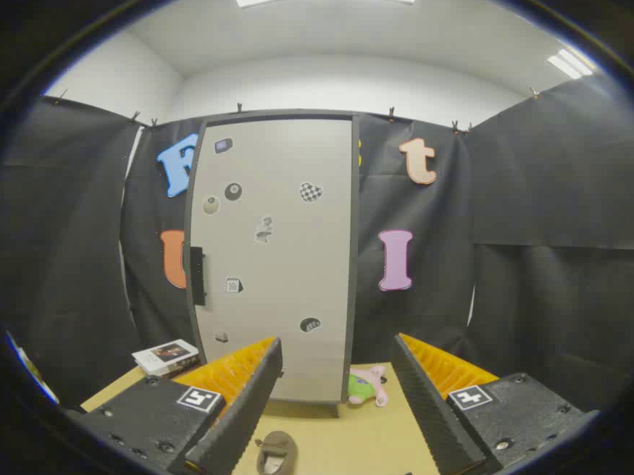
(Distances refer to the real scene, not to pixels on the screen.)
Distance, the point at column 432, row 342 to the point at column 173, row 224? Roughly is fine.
1435 mm

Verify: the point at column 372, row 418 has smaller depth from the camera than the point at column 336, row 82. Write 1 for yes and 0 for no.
1

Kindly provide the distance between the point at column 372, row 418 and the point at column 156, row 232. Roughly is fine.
1289 mm

